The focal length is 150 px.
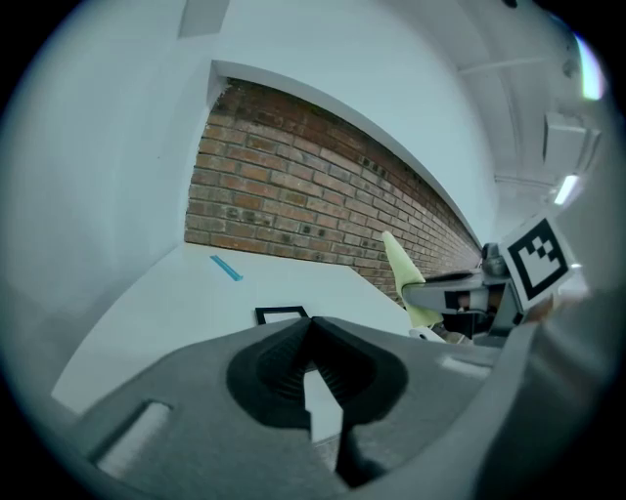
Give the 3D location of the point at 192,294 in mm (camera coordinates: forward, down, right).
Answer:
(265, 102, -265)

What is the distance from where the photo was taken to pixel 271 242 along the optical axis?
62.2cm

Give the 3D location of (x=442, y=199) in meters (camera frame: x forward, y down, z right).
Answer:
(1.039, -0.437, 1.168)

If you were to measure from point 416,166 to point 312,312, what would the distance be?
3.100 feet

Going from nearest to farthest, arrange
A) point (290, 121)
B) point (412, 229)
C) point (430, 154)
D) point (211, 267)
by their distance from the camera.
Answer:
1. point (211, 267)
2. point (290, 121)
3. point (430, 154)
4. point (412, 229)

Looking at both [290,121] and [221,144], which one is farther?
[290,121]

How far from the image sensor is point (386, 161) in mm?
718

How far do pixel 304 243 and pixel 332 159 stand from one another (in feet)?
1.339

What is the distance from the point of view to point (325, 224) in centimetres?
69.2

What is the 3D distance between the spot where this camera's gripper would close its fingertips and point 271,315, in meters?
0.216

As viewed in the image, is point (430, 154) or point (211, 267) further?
point (430, 154)

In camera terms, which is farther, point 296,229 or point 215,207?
point 296,229

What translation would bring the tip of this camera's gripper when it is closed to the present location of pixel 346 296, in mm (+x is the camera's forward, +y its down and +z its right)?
(362, 108, 106)

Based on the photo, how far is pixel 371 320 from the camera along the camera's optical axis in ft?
1.213

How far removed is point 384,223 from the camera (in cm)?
84.0

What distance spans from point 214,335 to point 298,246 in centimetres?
51.1

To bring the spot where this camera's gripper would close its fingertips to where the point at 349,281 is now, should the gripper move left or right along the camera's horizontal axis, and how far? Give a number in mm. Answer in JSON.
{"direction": "right", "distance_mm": 148}

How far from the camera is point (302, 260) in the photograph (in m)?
0.704

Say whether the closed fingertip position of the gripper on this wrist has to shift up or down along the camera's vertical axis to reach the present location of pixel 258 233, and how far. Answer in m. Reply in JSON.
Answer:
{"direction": "up", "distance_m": 0.113}

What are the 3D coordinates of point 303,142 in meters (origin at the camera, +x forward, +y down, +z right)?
(0.540, -0.446, -0.037)

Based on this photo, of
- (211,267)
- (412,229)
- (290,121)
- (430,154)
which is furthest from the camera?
(412,229)

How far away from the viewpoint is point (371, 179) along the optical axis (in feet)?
2.338

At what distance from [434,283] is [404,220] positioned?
0.932 meters

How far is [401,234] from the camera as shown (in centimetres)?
93.4

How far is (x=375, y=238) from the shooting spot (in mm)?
843

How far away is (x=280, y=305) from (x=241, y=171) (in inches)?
19.57

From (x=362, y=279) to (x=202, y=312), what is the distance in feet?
2.035
